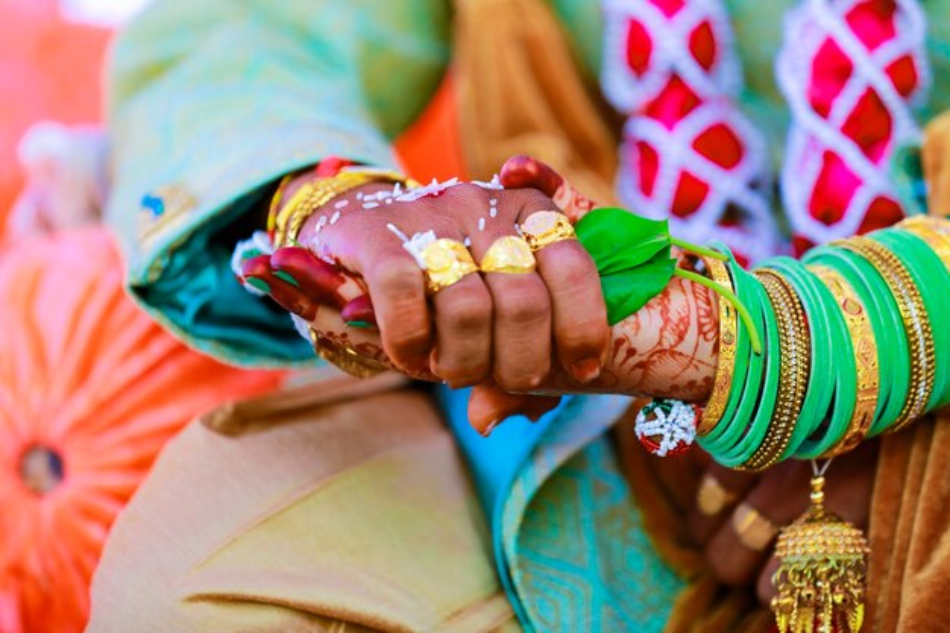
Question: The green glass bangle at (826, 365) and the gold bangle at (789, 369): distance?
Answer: 1.4 centimeters or so.

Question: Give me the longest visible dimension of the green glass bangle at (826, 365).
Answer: Approximately 6.7 centimeters.

